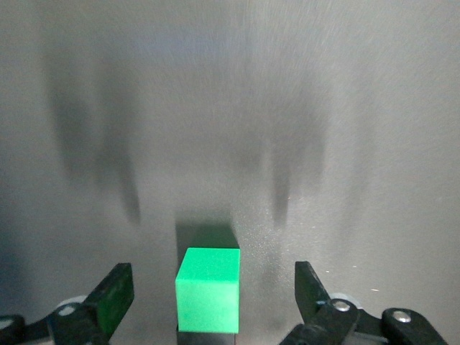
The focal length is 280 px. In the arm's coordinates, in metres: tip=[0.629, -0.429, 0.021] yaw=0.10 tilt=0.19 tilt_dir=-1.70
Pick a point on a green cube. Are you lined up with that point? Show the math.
Green cube: pixel (208, 289)
Spot straight below the gripper: (214, 280)
Error right in the image ≈ -0.001 m
Error up in the image ≈ 0.006 m, after correcting for the viewing angle (in raw pixels, the point is below the landing spot)
Image right, in the arm's axes = (cos(yaw), sin(yaw)) = (cos(0.10), sin(0.10)) = (0.995, 0.100)
Image up, in the arm's axes = (-sin(yaw), cos(yaw)) = (-0.100, 0.995)
Move = error right × image right + error up × image up = -0.001 × (0.995, 0.100) + 0.006 × (-0.100, 0.995) = (-0.002, 0.006) m
Target = tip + move = (0.629, -0.429) + (-0.002, 0.006) = (0.627, -0.423) m
Distance to move = √((-0.002)² + 0.006²) = 0.006 m
Lined up (within 0.02 m)? 0.006 < 0.02, so yes
